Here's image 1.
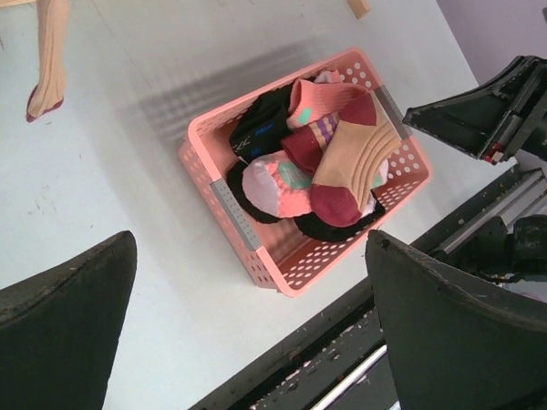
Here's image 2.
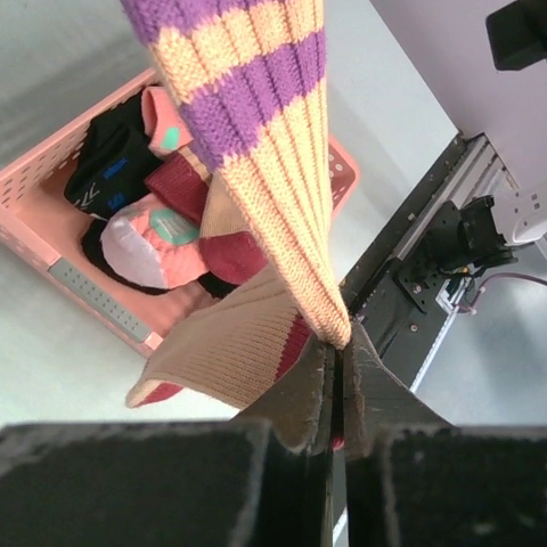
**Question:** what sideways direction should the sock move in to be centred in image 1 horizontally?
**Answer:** left

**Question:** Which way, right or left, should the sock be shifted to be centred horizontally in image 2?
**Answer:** right

